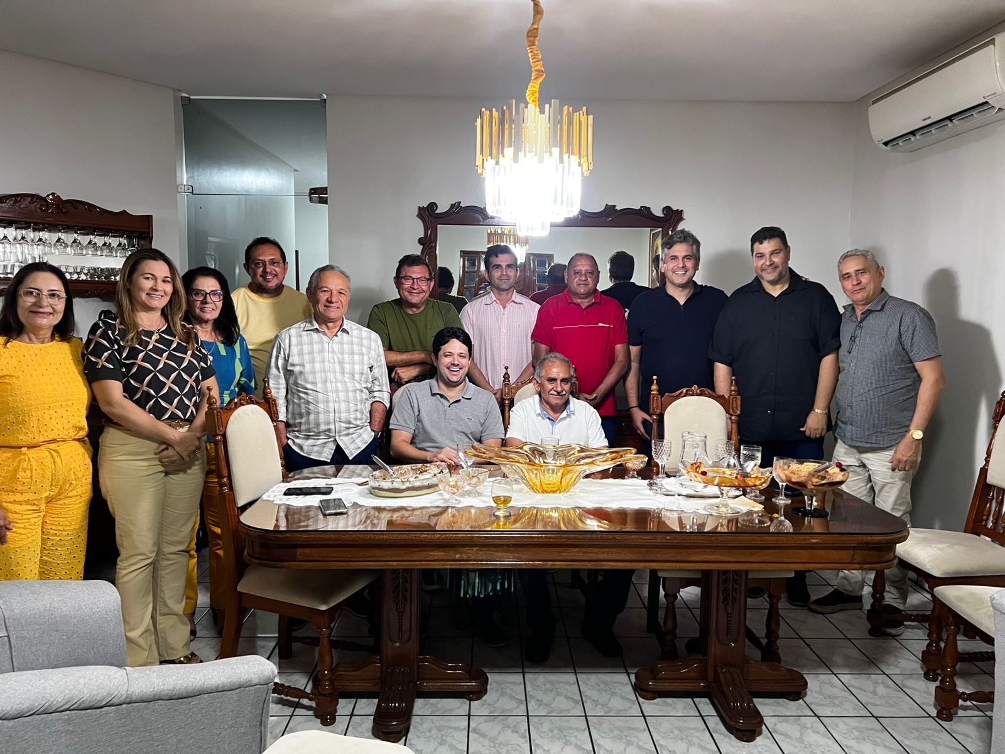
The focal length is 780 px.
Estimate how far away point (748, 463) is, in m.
2.488
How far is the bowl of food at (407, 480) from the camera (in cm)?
252.7
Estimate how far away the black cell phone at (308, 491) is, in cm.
252.9
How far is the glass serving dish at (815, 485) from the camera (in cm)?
239.6
